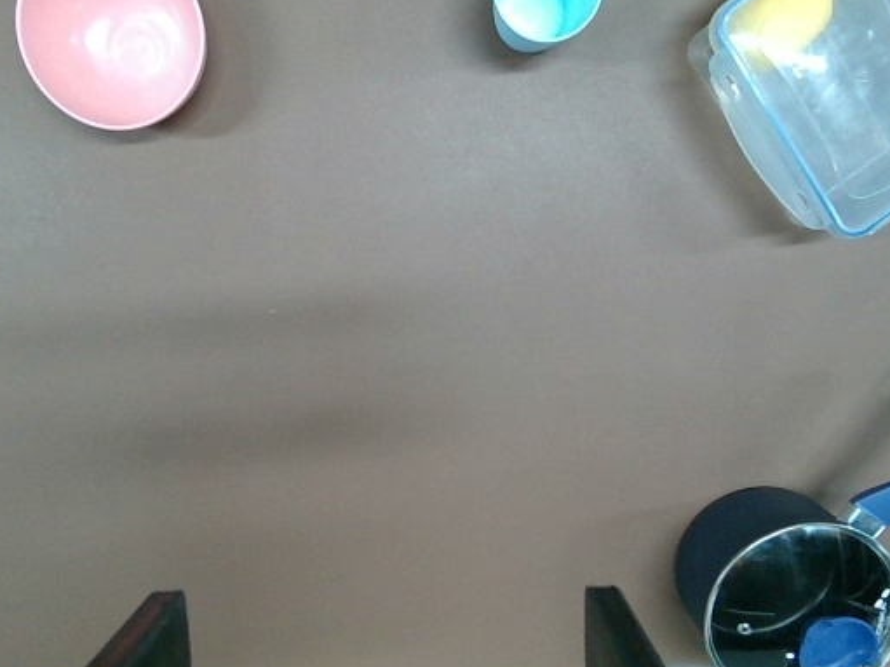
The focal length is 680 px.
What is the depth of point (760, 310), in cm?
58.5
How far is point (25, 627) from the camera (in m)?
0.64
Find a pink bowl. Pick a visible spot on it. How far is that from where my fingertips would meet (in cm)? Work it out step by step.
Where the fingertips would meet: pixel (390, 596), depth ≈ 16.4 cm
Pink bowl: pixel (110, 30), depth ≈ 52.2 cm
Forward = object depth - fingertip depth = 52.2 - 16.4 = 35.8 cm
Right of the fingertips ≈ -24.2 cm
Down from the fingertips ≈ -31.0 cm
Distance = √(forward² + right² + down²) = √(35.8² + (-24.2)² + (-31.0)²) = 53.2 cm
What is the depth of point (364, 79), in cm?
54.2
